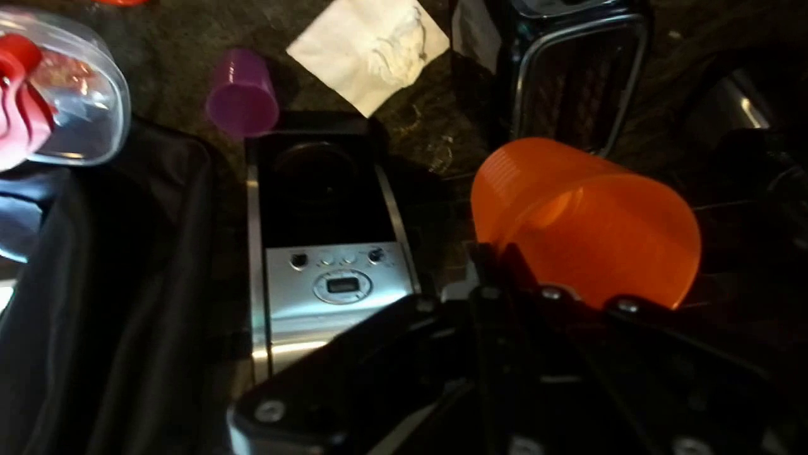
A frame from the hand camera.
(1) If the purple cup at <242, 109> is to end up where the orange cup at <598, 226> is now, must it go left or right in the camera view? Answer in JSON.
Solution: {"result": "right"}
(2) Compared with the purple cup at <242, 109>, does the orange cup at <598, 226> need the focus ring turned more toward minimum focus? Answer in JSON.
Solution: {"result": "yes"}
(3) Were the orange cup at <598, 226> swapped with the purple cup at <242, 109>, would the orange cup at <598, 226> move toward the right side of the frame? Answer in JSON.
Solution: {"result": "no"}
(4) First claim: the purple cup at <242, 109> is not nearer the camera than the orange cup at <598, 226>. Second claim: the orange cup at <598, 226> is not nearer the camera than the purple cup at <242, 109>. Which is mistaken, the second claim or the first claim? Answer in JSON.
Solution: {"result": "the second claim"}
